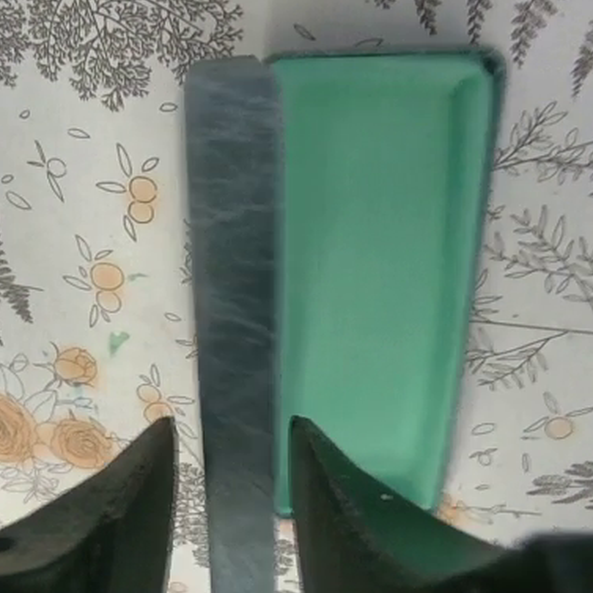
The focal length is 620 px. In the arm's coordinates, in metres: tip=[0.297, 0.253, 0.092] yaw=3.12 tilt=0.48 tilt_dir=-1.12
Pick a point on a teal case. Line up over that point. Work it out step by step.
Teal case: pixel (389, 132)
Going straight down, the gripper lands at: (228, 436)
Offset right in the image ≈ 0.032 m
Offset up in the image ≈ 0.063 m
Image right, in the arm's axes = (cos(yaw), sin(yaw)) = (cos(3.12), sin(3.12)) = (-1.000, 0.022)
Image up, in the arm's axes = (-sin(yaw), cos(yaw)) = (-0.022, -1.000)
Move = offset right × image right + offset up × image up = 0.032 × (-1.000, 0.022) + 0.063 × (-0.022, -1.000) = (-0.033, -0.062) m
Target = tip + move = (0.297, 0.253) + (-0.033, -0.062) = (0.264, 0.191) m
Length of the move = √((-0.033)² + (-0.062)²) = 0.070 m
Lined up before moving (within 0.02 m)? 0.070 ≥ 0.02, so no
